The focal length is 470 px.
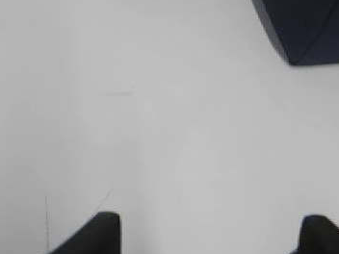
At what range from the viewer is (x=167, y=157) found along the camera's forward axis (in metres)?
0.39

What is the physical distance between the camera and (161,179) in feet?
1.24

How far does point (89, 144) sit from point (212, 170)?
103 millimetres

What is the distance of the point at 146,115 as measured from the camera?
41.1cm

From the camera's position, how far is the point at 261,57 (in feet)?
1.48

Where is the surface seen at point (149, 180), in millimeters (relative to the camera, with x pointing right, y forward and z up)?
(-16, 378, -43)

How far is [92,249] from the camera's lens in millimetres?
94

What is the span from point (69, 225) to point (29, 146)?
7.6 centimetres

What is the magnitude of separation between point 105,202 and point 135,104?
9.4cm

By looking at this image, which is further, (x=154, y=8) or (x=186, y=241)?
(x=154, y=8)

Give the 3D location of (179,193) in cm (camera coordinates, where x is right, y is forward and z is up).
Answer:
(0.8, 37.3, -5.2)

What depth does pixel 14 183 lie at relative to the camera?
372 millimetres

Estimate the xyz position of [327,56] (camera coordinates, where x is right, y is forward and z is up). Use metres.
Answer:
(0.147, 0.435, 0.066)

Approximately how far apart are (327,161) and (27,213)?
24.3 centimetres

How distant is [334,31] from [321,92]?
2.27 inches

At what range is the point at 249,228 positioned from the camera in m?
0.36

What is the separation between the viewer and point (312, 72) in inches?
17.49

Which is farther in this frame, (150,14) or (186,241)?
(150,14)

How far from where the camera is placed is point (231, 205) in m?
0.37

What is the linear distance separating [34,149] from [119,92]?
8.7 cm
